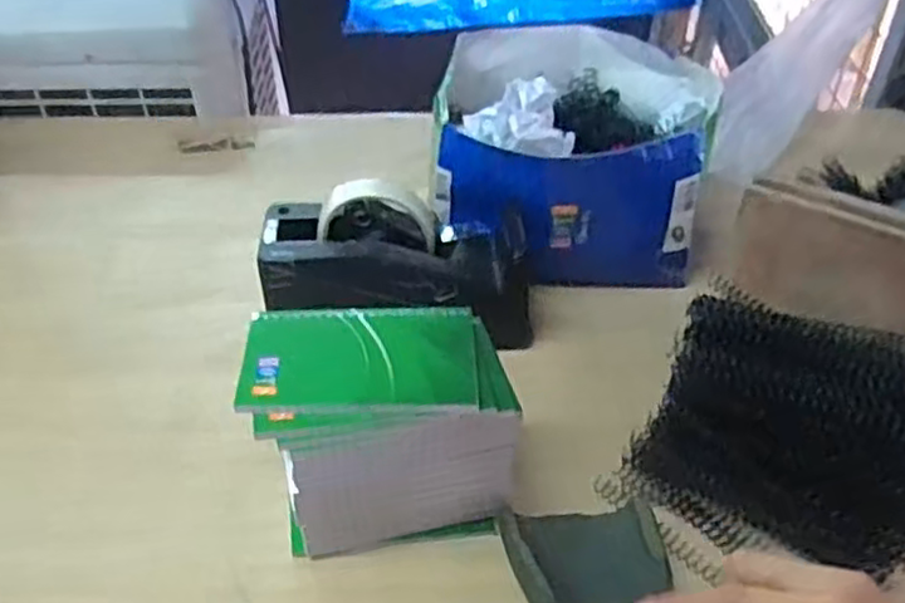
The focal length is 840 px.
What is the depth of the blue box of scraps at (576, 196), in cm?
70.3
